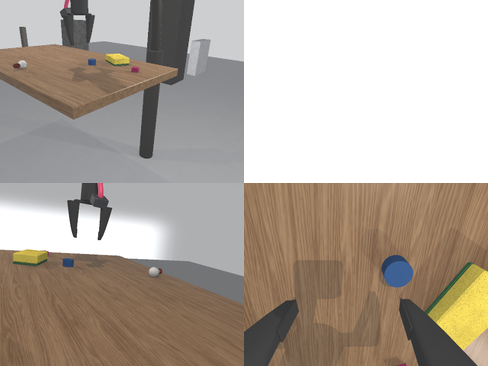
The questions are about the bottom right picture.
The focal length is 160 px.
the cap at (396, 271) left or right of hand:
right
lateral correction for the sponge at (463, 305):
right
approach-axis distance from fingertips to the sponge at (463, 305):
5.7 cm
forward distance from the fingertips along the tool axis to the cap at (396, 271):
6.5 cm
